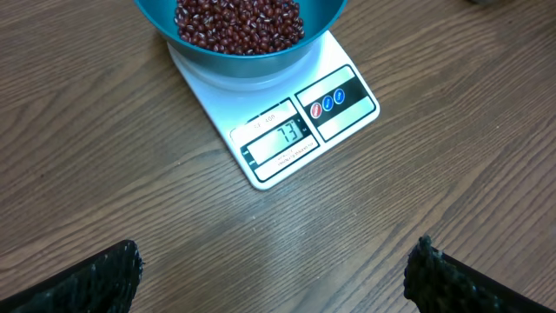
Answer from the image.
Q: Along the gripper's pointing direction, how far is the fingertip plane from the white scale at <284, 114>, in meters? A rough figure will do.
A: 0.19 m
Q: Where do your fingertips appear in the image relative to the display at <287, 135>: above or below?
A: below
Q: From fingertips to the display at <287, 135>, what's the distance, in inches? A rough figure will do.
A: 7 in
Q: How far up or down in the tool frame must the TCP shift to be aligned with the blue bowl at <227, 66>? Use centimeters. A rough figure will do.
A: 4 cm up
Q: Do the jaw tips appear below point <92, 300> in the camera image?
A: no
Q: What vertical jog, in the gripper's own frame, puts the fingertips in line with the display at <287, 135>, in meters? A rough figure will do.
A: 0.03 m down
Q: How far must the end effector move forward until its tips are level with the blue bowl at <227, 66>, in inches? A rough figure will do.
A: 6 in
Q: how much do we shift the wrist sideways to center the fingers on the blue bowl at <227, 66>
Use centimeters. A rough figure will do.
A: 4 cm to the left
